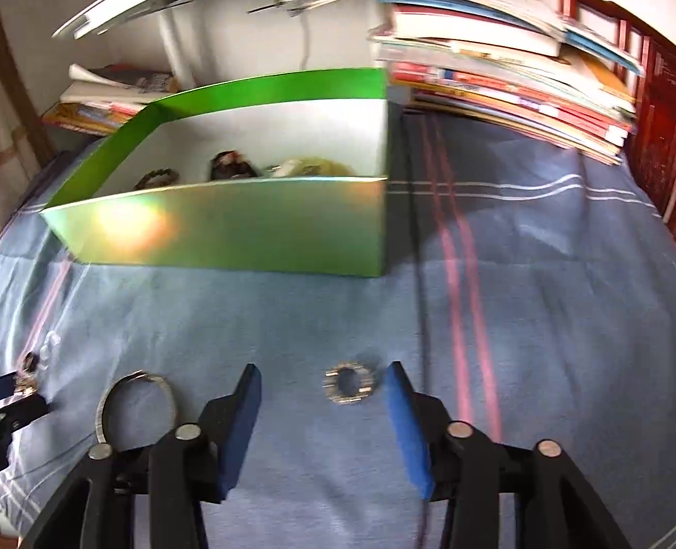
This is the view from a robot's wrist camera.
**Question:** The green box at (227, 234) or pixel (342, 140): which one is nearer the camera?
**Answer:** The green box at (227, 234)

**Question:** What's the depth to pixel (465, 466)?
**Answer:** About 59 mm

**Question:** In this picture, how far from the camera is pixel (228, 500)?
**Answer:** About 116 mm

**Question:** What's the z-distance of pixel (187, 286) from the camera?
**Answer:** About 202 mm

